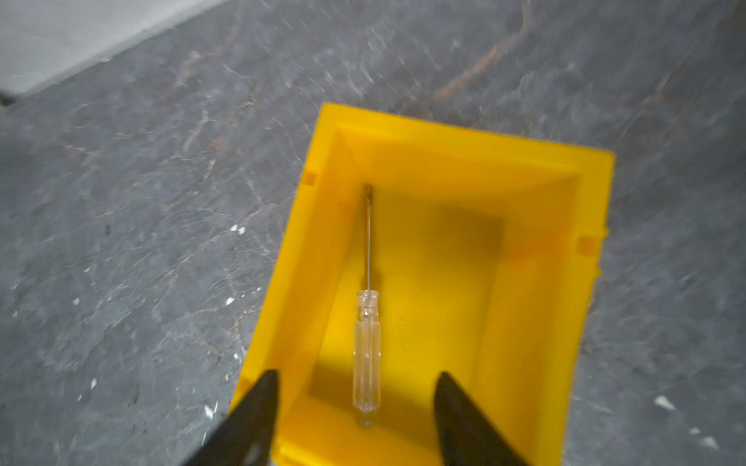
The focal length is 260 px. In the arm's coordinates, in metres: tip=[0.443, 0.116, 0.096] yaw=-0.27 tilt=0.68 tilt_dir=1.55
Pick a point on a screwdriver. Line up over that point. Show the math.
Screwdriver: pixel (366, 369)
Going straight down, the gripper lands at: (390, 339)
Error right in the image ~ -0.014 m
Error up in the image ~ -0.016 m
Image right, in the arm's axes = (cos(yaw), sin(yaw)) = (cos(-0.27), sin(-0.27)) = (0.964, -0.267)
Image up, in the arm's axes = (-sin(yaw), cos(yaw)) = (0.267, 0.964)
Move = error right * image right + error up * image up = -0.014 * (0.964, -0.267) + (-0.016) * (0.267, 0.964) = (-0.018, -0.012) m
New position = tip + move = (0.443, 0.116) + (-0.018, -0.012) = (0.425, 0.104) m
Distance to move = sqrt((-0.018)**2 + (-0.012)**2) = 0.022 m
Lined up already (within 0.02 m)? 0.022 >= 0.02, so no
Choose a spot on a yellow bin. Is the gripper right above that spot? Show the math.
Yellow bin: pixel (462, 322)
Going straight down, the gripper lands at: (390, 339)
Error right in the image ~ 0.047 m
Error up in the image ~ 0.012 m
Image right, in the arm's axes = (cos(yaw), sin(yaw)) = (cos(-0.27), sin(-0.27)) = (0.964, -0.267)
Image up, in the arm's axes = (-sin(yaw), cos(yaw)) = (0.267, 0.964)
Move = error right * image right + error up * image up = 0.047 * (0.964, -0.267) + 0.012 * (0.267, 0.964) = (0.049, -0.001) m
New position = tip + move = (0.443, 0.116) + (0.049, -0.001) = (0.492, 0.115) m
Distance to move = sqrt(0.049**2 + (-0.001)**2) = 0.049 m
Lined up (within 0.02 m)? 0.049 >= 0.02, so no
